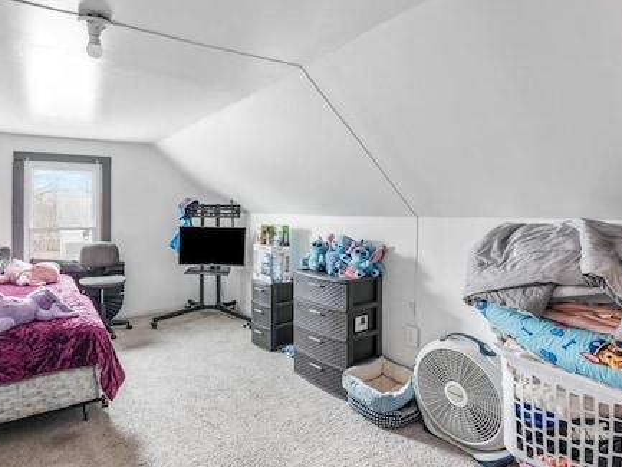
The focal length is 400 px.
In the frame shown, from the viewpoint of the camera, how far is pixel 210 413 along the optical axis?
2528 millimetres

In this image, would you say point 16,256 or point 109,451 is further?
point 16,256

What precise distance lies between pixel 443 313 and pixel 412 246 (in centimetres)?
53

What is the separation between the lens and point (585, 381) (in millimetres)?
1622

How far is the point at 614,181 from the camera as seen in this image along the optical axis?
6.66 ft

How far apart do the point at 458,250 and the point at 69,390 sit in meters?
2.65

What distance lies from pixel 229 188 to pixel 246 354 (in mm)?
1950

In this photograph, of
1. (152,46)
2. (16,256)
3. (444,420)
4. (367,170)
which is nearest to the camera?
(152,46)

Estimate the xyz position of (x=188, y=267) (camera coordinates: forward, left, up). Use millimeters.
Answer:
(4942, 1587, -445)

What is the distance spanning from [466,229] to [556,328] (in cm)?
110

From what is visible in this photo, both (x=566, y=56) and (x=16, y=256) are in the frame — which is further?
(x=16, y=256)

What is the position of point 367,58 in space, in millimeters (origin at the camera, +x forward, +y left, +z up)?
(2045, -255, 853)

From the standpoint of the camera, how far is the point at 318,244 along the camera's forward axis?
3473 mm

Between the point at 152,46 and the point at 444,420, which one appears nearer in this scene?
the point at 152,46

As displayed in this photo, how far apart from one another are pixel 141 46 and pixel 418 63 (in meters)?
1.36

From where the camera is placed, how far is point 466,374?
7.36ft

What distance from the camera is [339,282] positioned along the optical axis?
9.78ft

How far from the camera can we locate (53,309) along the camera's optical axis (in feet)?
7.65

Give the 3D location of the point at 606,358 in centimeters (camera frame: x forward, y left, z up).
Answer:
(160, -104, -45)

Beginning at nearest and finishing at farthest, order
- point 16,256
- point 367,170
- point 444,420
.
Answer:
point 444,420, point 367,170, point 16,256

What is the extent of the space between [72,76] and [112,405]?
2168 millimetres

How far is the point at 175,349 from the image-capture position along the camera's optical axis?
363 centimetres

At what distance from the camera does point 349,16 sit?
5.74 ft
